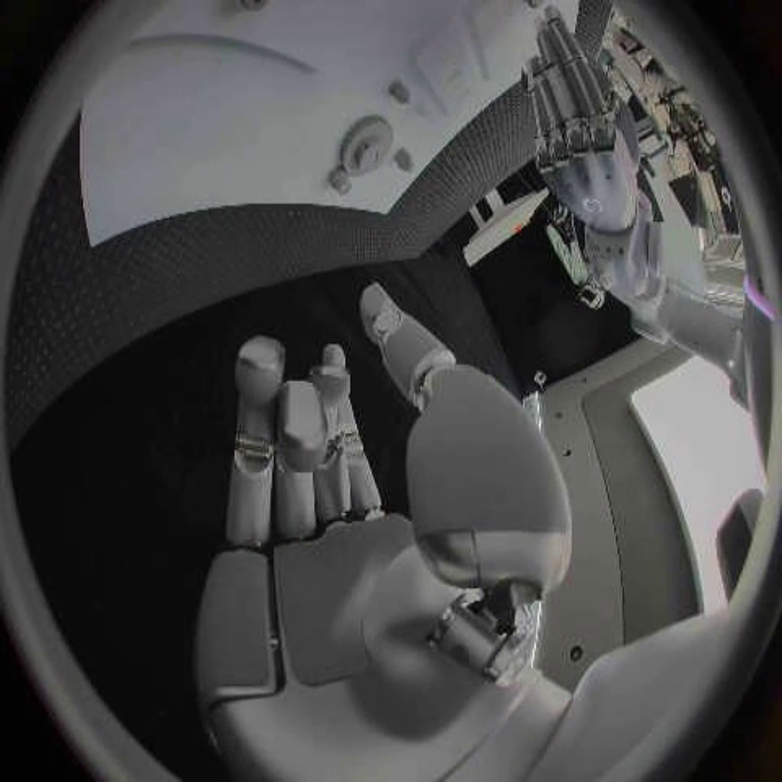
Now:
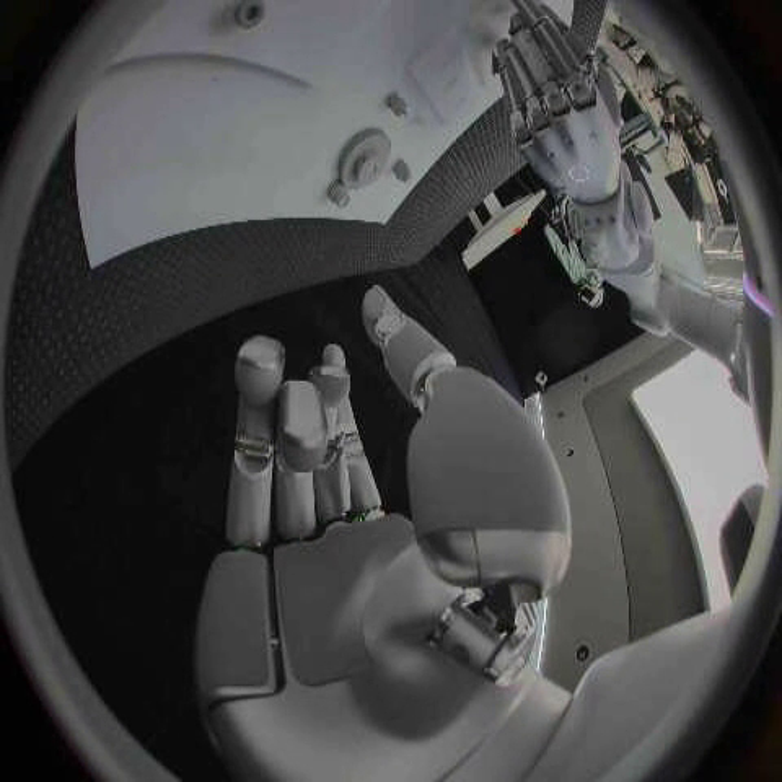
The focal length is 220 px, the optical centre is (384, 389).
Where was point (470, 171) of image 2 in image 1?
[472, 165]
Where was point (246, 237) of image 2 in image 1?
[247, 221]
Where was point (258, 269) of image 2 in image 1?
[257, 255]
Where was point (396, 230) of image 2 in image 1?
[397, 221]
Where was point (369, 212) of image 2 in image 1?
[369, 201]
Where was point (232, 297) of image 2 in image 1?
[231, 282]
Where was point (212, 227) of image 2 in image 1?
[213, 209]
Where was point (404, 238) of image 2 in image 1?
[405, 230]
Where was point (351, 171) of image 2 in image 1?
[352, 158]
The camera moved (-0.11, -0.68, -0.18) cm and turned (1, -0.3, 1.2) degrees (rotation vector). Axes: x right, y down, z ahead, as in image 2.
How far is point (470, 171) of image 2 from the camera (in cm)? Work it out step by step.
Same point in image 1: (472, 165)
Lens distortion: too large to triangulate
Estimated depth ≈ 34.2 cm
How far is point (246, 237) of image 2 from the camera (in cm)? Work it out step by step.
Same point in image 1: (247, 221)
Lens distortion: too large to triangulate
Estimated depth ≈ 17.3 cm
